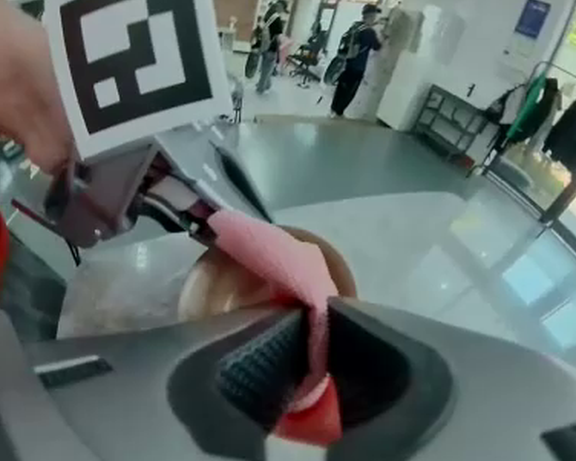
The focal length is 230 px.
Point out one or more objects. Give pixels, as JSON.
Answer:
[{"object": "cloth", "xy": [270, 247]}]

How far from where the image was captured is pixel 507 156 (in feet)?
6.394

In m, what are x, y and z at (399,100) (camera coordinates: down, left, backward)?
(-1.659, -1.426, -2.424)

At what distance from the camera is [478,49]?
1.538 metres

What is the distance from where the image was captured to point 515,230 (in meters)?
1.537

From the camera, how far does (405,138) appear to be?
8.397ft

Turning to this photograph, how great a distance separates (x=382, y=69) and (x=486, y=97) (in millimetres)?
1489

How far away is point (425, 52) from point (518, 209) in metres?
2.159

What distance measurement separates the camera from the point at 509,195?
6.395 ft

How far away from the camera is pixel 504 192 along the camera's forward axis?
6.512 feet

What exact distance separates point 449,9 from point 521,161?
2171 millimetres

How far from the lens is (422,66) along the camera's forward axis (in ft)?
6.481

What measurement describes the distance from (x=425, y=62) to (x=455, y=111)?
71.0cm

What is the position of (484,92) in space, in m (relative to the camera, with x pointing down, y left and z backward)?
(-1.465, -2.198, -1.692)

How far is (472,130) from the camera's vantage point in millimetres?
1930
